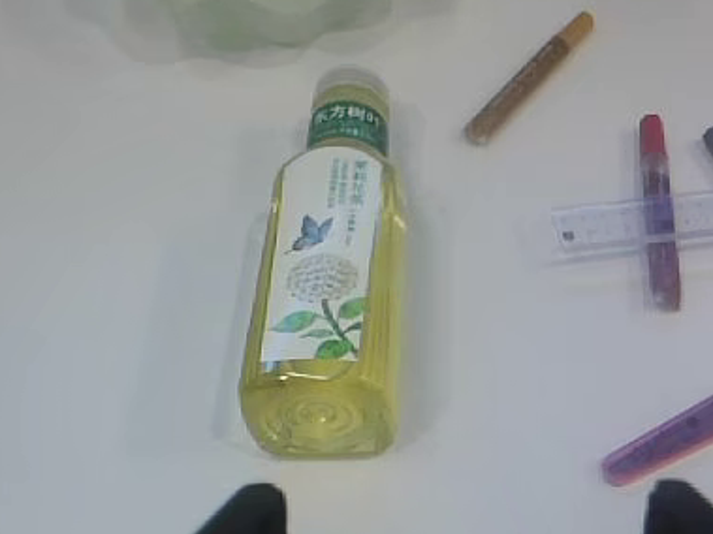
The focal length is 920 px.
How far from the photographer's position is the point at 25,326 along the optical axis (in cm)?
44.8

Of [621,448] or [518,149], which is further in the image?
[518,149]

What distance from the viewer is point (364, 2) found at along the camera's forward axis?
0.593m

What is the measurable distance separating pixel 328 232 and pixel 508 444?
11.8cm

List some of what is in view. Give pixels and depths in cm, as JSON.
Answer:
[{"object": "bottle", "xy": [326, 286], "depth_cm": 37.2}]

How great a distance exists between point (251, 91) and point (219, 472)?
248 mm

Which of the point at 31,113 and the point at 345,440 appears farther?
the point at 31,113

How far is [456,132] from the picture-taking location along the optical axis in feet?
1.699

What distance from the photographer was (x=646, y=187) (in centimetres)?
47.4

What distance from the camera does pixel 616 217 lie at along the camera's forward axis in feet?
1.520

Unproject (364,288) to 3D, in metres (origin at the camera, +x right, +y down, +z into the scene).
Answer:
(0.003, 0.009, 0.373)

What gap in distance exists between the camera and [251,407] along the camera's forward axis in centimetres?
36.2

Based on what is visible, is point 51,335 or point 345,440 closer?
point 345,440

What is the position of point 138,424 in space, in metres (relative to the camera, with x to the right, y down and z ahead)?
(-0.093, 0.068, 0.409)

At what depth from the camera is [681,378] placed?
404 millimetres

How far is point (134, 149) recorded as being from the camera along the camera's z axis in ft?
1.719

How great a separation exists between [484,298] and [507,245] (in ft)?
0.117

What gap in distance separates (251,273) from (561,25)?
26.3cm
